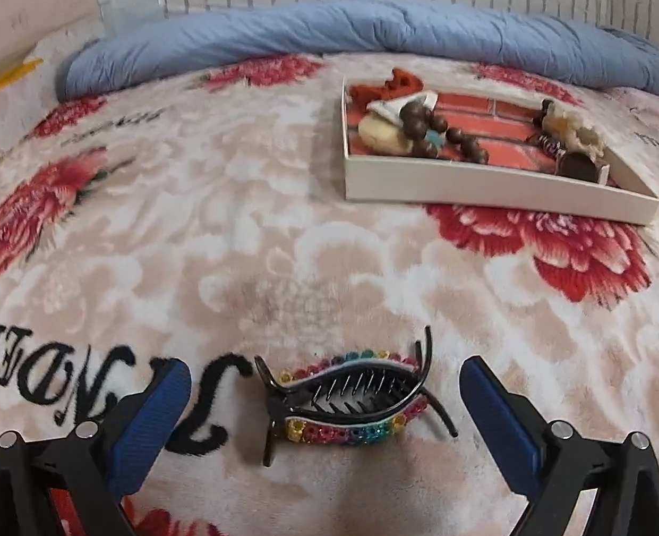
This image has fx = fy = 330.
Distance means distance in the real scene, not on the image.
What is the direct line distance between the point at <251, 160> and the point at <443, 453>?
Answer: 26.9cm
Check which of the point at <484, 349> and the point at <315, 207> is farther from the camera.
Answer: The point at <315, 207>
The point at <443, 453> is how far from the camera?
Answer: 11.7cm
Depth ordering question: the point at <251, 160> in front of the point at <273, 28> relative to the camera? Yes or no?
Answer: Yes
is the point at <425, 453> further away than 6cm from cam
Yes or no?
Answer: Yes
What's the distance to the point at <264, 243> from the camera position?
Answer: 20.5cm
